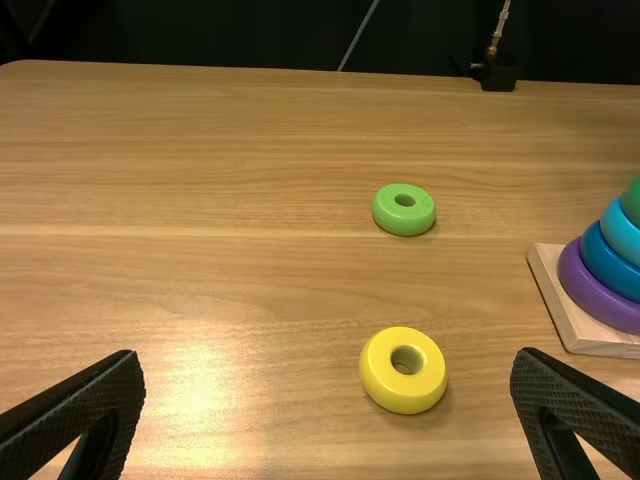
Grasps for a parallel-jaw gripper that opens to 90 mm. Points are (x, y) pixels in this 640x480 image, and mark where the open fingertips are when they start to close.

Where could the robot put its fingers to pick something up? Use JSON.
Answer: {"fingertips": [[359, 206], [445, 225]]}

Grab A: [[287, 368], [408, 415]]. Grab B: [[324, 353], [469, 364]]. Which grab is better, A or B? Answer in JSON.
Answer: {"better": "B", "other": "finger_hits_object"}

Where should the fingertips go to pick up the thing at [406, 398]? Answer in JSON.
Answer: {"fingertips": [[343, 351], [461, 405]]}

